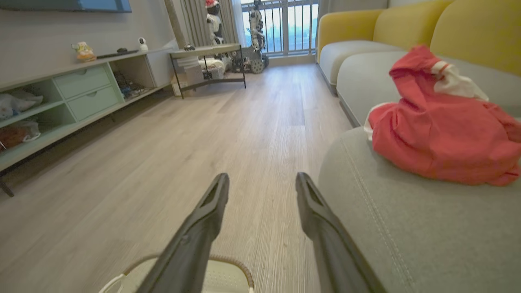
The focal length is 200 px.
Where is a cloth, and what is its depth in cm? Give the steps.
Position in the image: (444, 133)
Endpoints: (420, 174), (478, 87)
Size in the image = sqrt((478 - 420)**2 + (174 - 87)**2) = 105 px
Real size ~ 15.1 cm
Depth = focal length * real size / size in the image = 200 * 15.1 / 105 = 28.8 cm
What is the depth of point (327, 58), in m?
2.055
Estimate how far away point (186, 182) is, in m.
0.953
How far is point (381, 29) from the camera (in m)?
2.123
